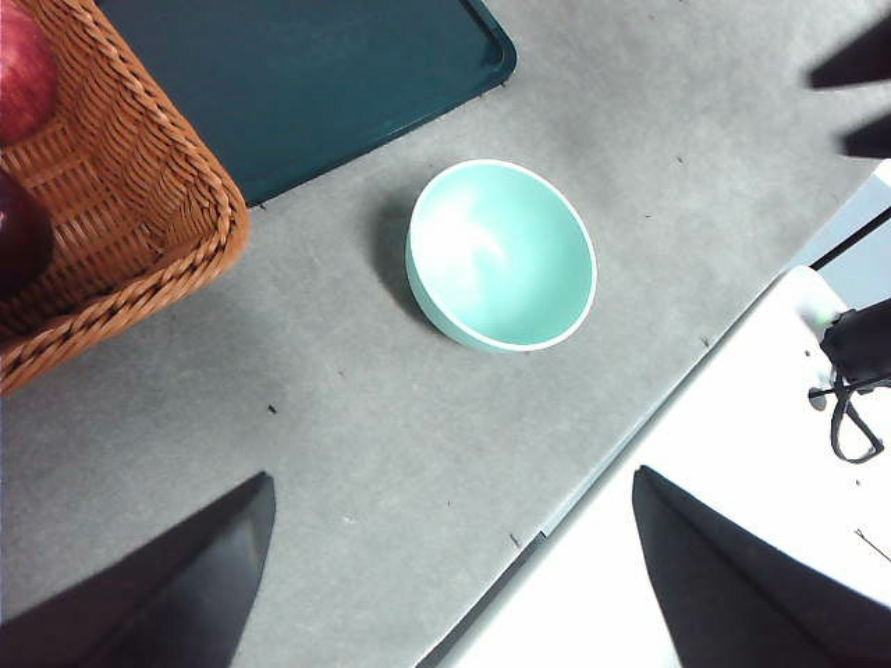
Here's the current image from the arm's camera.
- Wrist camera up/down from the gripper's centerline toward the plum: up
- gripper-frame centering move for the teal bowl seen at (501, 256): right 0.030 m; down 0.030 m
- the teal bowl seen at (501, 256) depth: 0.431 m
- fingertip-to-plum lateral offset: left 0.184 m
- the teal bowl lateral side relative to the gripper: right
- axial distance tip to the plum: 0.161 m
